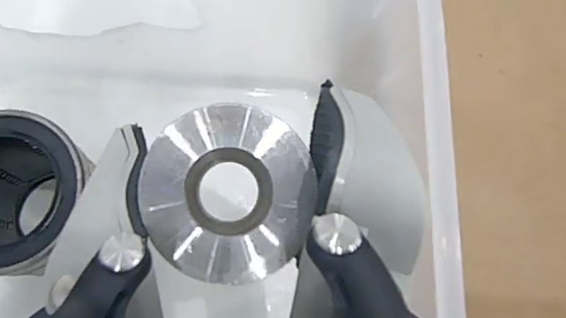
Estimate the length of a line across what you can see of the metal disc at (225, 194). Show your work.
Actual span ≈ 4.2 cm
Endpoints: (201, 281), (250, 105)
Span in pixels = sqrt((250 - 201)^2 + (281 - 105)^2) = 183 px
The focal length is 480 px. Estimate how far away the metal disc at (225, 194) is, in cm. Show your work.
Distance = focal length * actual span / span in pixels = 480 * 4.2 / 183 = 11.0 cm
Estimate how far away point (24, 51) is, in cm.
21.6
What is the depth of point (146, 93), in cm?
23.3
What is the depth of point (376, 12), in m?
0.170
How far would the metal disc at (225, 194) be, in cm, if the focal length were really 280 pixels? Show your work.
Distance = focal length * actual span / span in pixels = 280 * 4.2 / 183 = 6.4 cm
